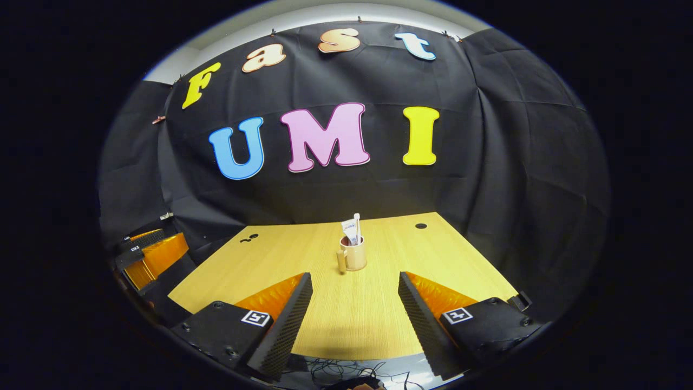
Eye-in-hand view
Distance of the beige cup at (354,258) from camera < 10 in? no
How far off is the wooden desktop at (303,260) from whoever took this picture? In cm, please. It's about 57.6 cm away.
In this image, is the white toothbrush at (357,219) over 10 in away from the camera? yes
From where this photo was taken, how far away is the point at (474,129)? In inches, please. I'd estimate 25.2 in.
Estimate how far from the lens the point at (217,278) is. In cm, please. 43.5 cm or so.
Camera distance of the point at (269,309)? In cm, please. The point at (269,309) sits about 8.2 cm away.
